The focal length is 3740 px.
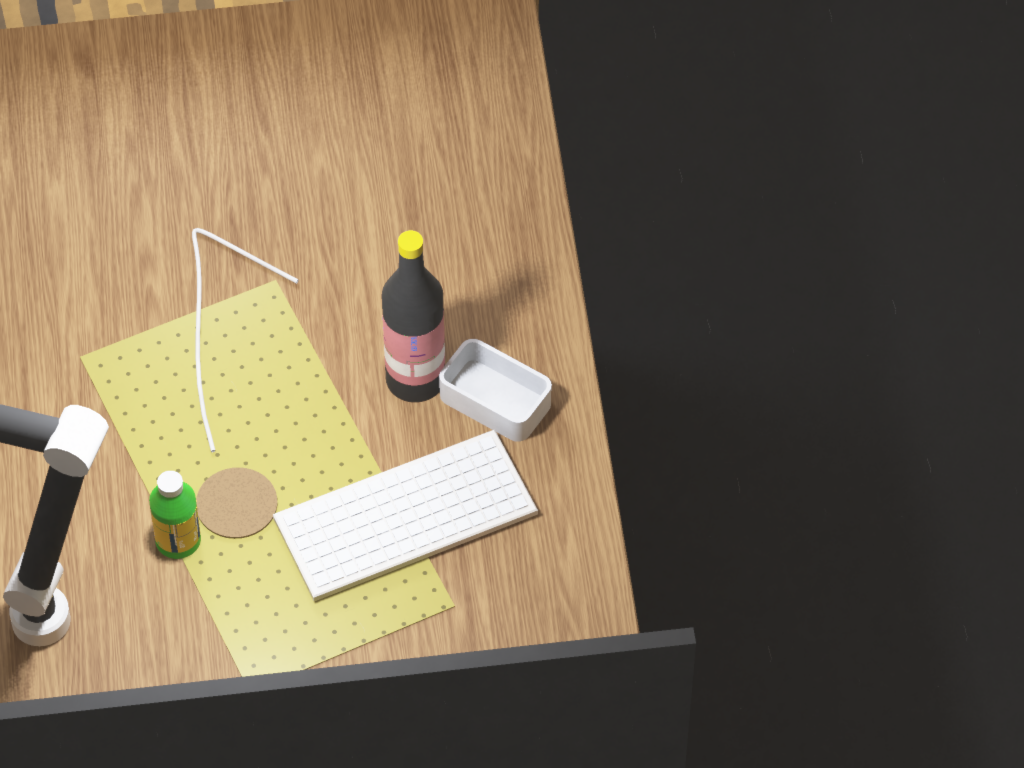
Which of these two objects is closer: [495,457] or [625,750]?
[625,750]

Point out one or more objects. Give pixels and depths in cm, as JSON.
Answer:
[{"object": "keyboard", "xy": [404, 515], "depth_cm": 462.3}]

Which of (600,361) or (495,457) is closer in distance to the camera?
(495,457)

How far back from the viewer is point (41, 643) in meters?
4.53

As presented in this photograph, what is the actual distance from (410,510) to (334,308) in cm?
33.2

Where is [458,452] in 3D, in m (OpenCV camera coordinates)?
(-0.067, 0.086, 4.674)

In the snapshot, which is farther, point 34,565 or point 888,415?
point 888,415

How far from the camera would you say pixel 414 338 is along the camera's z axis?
15.138 feet

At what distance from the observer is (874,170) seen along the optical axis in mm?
6080

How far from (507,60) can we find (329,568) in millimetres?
829

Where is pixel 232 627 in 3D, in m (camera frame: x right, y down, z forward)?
(-0.340, 0.296, 4.556)

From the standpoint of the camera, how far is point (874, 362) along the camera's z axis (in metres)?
5.88

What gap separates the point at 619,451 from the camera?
5786mm

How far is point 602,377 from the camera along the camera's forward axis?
586.0 centimetres

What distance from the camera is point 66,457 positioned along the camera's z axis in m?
4.13

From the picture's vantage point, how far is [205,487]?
4660mm

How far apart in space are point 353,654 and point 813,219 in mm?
1740

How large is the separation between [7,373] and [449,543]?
62.2cm
